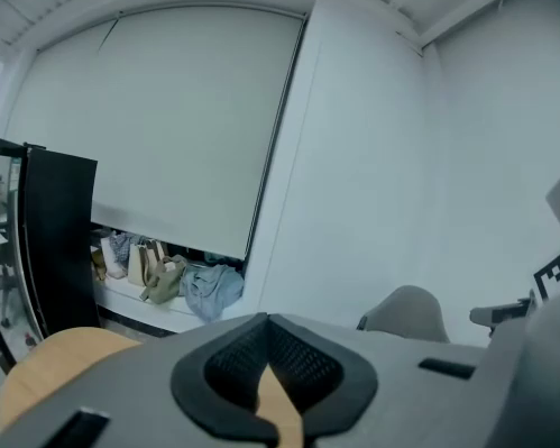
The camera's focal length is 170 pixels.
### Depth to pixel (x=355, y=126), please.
0.876 m

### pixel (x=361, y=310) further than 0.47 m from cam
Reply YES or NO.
YES

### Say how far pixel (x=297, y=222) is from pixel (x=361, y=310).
0.759 m

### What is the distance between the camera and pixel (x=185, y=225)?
0.970 m

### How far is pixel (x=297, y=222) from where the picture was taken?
0.887 m

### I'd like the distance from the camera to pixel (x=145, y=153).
0.864 m

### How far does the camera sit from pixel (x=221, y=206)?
0.993 m

